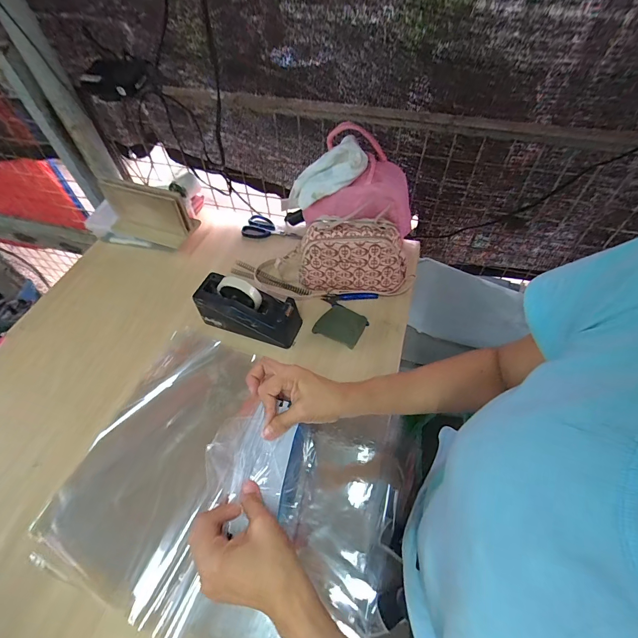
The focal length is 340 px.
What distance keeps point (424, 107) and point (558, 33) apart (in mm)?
251

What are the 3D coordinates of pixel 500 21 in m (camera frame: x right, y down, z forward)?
(0.338, -0.554, 0.640)

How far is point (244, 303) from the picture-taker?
0.678 metres

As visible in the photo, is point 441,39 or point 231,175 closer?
point 441,39

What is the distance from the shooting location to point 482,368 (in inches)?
15.70

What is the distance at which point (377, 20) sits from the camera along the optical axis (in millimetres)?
630

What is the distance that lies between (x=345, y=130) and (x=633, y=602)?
31.99 inches

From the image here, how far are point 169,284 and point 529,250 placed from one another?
0.928 m

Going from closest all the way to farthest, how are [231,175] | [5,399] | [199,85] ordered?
[5,399] → [199,85] → [231,175]

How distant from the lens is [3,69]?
0.785 metres

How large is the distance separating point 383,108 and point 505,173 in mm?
315

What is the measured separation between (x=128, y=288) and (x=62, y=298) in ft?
0.539

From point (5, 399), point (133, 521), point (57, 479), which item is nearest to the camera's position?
point (133, 521)

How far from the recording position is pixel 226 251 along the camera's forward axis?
90.2 centimetres

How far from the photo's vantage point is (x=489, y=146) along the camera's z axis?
748 mm

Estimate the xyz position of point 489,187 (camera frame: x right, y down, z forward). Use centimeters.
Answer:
(40.3, -31.3, 81.4)

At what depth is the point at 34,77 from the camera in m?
0.791

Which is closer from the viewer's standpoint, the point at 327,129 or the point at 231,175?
the point at 327,129

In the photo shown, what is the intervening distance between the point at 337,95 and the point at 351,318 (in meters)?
0.467

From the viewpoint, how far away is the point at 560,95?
0.678m

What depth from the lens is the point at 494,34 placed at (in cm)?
65.2

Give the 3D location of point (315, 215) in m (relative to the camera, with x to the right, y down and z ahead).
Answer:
(-0.009, -0.250, 0.830)
